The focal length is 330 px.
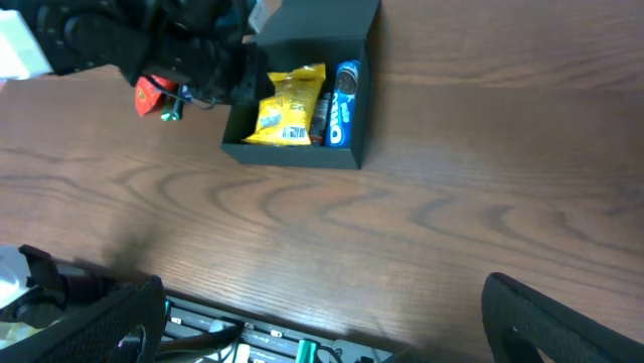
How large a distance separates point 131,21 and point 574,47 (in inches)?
22.31

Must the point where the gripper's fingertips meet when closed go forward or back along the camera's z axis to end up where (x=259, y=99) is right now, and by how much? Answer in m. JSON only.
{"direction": "forward", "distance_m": 0.291}

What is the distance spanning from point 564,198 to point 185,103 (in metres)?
0.638

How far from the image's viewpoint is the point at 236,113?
1.706ft

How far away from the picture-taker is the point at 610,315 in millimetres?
360

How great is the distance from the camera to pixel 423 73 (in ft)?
1.709

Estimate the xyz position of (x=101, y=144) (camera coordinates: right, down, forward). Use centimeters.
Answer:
(-44.3, -7.1, 65.9)

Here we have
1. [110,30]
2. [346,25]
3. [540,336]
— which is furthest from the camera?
[346,25]

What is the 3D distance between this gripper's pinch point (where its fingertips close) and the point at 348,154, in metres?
0.358

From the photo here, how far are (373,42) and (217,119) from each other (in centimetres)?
31.0

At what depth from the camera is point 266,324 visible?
0.439 meters

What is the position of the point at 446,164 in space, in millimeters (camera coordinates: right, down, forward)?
(181, -21, 463)

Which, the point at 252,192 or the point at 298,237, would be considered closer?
the point at 298,237

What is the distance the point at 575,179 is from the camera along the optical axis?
41.3cm

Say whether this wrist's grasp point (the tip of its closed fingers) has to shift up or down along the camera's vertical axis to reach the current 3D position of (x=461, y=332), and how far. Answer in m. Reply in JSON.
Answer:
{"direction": "down", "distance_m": 0.149}

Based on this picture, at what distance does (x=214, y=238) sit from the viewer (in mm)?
521

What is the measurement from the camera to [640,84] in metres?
0.430

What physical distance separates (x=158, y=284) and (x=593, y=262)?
472 mm

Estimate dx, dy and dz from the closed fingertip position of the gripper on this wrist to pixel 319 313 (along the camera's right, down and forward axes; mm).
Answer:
(1, 146, 347)

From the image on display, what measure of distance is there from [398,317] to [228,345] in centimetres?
22.7

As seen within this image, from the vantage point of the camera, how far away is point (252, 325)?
0.444m

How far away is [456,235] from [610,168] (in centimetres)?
20.6

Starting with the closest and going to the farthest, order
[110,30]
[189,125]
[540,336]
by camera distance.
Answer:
[540,336] < [110,30] < [189,125]

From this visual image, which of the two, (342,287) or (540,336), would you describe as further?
(342,287)

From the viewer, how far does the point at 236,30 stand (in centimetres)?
36.7

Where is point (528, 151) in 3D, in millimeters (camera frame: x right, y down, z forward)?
(285, -38, 439)

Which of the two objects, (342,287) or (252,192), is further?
(252,192)
